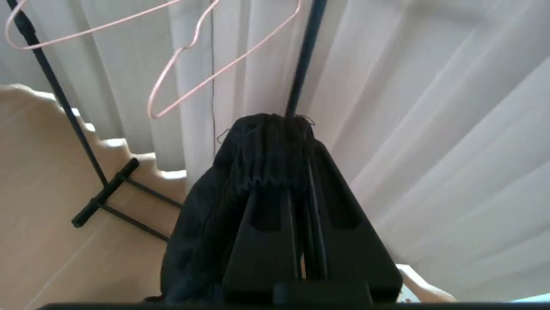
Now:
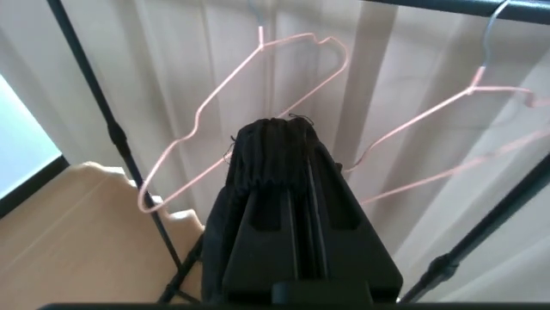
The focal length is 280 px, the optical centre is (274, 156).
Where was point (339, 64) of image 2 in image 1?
out of view
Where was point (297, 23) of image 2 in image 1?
out of view
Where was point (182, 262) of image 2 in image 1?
[109, 181]
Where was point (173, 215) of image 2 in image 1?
[103, 142]
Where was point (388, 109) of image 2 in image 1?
[267, 26]
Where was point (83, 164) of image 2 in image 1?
[12, 85]
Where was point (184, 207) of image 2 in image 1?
[115, 135]
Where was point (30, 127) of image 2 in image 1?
out of view
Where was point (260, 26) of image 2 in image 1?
out of view
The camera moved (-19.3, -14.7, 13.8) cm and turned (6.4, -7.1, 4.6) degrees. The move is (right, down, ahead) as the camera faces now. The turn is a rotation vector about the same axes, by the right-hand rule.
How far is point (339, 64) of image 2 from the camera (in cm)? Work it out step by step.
Same point in image 1: out of view, so can't triangulate
Depth by eye ≈ 58.2 cm
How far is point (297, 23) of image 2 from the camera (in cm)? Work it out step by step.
Same point in image 1: out of view, so can't triangulate
Depth by eye ≈ 52.2 cm
